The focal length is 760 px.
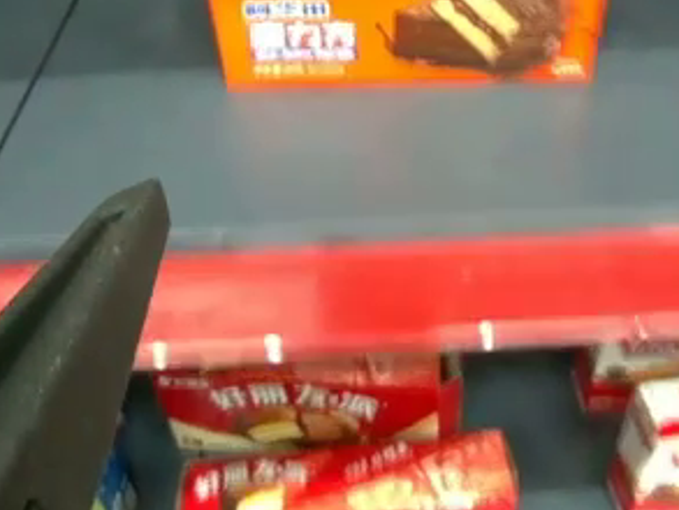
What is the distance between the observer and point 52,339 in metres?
0.091

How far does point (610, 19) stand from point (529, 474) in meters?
0.402

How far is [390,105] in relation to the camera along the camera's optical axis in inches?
14.40

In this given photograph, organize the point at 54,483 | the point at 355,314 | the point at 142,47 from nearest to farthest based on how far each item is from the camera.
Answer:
the point at 54,483 < the point at 355,314 < the point at 142,47

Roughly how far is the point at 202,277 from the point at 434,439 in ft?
1.273

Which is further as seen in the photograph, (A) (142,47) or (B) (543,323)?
(A) (142,47)

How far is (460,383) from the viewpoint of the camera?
2.070 feet

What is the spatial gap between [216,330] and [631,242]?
0.566 ft

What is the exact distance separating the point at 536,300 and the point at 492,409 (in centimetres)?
40.3

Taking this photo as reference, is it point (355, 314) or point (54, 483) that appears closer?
point (54, 483)

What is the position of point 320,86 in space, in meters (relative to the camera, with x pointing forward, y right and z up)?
(0.380, -0.008, 0.085)

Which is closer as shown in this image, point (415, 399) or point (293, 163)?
point (293, 163)

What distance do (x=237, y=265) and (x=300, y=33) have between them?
129 mm

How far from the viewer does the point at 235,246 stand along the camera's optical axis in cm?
30.5

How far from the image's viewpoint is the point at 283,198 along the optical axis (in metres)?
0.322

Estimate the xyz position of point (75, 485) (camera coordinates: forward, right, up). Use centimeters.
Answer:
(9.1, -3.0, -2.7)

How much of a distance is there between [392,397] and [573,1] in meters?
0.369

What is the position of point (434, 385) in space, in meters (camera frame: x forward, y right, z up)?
(0.611, 0.079, -0.106)

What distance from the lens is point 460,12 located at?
0.354 m

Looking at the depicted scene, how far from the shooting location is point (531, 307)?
0.310 m

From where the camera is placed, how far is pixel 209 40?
41.6 centimetres

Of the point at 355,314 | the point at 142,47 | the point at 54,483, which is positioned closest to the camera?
the point at 54,483

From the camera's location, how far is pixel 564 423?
2.216 ft
